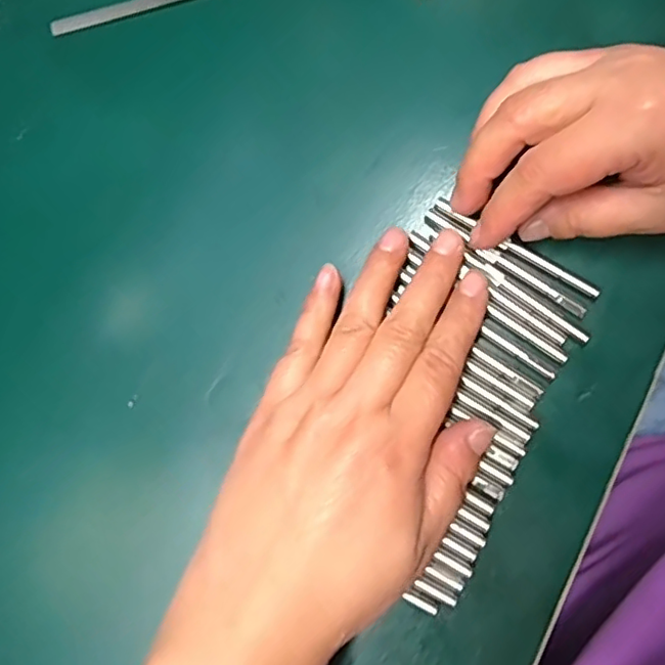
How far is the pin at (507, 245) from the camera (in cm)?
26.3
